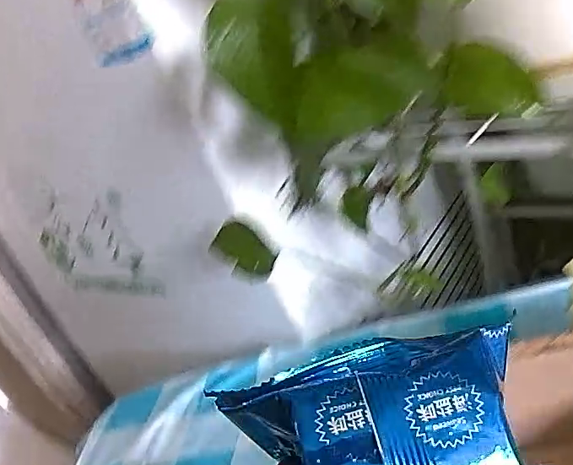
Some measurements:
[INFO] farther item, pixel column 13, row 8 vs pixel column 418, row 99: pixel column 13, row 8
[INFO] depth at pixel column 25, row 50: 0.507 m
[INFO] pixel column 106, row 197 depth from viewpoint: 0.570 m
